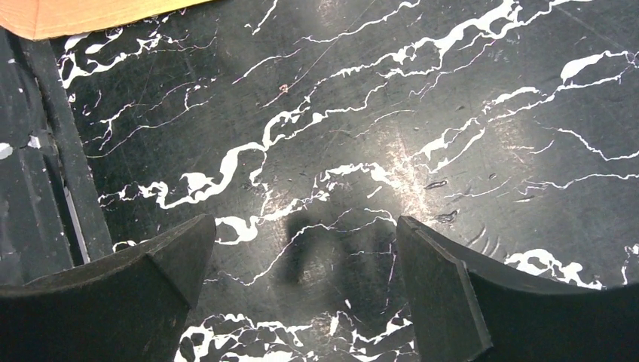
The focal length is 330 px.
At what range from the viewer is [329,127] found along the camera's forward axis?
22.2cm

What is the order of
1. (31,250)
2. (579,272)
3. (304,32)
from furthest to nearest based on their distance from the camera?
(31,250), (304,32), (579,272)

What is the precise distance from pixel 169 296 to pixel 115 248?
169mm

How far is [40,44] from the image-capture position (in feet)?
0.882

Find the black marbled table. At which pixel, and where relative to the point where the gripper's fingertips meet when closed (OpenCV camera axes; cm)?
(467, 99), offset (10.3, -7.3, 6.1)

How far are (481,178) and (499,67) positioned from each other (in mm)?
73

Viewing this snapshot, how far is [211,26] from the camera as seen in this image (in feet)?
0.793

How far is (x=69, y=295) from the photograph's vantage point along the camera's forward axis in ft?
0.207

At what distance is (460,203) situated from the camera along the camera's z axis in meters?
0.206

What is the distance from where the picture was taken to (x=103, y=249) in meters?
0.243

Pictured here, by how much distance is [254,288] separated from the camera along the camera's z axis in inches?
8.72

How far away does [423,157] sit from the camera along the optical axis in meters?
0.211

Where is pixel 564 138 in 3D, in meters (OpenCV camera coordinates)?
(0.151, -0.028, 0.200)

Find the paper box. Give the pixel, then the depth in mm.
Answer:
(76, 15), 256 mm

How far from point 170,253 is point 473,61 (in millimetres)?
209

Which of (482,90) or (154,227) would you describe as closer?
(482,90)

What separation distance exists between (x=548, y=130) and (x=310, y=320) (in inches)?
7.59

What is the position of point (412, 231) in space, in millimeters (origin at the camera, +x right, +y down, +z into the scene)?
(35, 18, 124)

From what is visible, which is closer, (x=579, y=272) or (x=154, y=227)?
(x=579, y=272)
